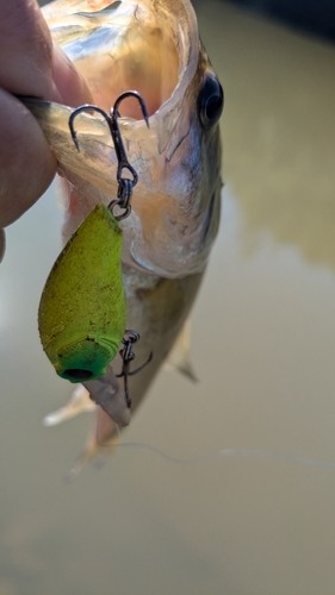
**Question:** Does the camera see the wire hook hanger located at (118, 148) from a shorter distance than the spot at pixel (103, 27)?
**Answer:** Yes

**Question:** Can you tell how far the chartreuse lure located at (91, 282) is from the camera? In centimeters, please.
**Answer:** About 20.2 cm.

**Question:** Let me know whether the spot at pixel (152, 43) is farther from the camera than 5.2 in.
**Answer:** Yes

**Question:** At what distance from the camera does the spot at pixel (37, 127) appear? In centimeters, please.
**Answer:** It's roughly 20.7 cm from the lens.

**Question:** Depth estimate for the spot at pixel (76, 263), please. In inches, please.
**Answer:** That's 7.9 in.

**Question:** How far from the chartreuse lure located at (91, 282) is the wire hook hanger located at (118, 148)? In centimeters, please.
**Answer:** About 3.3 cm, straight-line.

